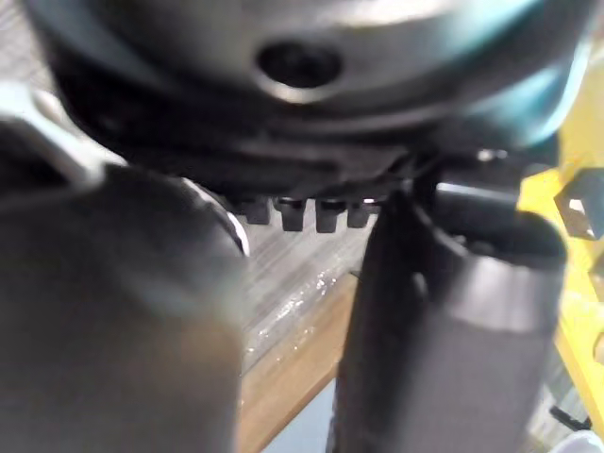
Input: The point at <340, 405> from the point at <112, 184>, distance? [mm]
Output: 98
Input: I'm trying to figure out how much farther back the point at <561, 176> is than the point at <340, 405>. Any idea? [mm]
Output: 516
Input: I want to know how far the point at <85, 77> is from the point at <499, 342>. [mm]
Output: 76
